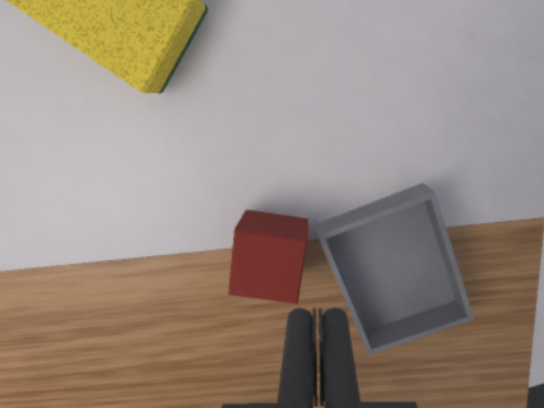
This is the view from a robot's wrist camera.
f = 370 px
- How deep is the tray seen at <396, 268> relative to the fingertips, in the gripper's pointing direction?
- 0.163 meters
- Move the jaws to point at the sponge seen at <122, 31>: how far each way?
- 0.111 meters left; 0.112 meters up
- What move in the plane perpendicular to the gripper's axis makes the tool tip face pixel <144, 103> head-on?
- 0.118 meters left; 0.072 meters up
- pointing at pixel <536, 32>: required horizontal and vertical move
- 0.144 meters right; 0.116 meters up
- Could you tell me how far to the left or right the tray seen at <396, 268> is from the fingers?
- 0.064 meters right
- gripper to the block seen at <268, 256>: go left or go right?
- left
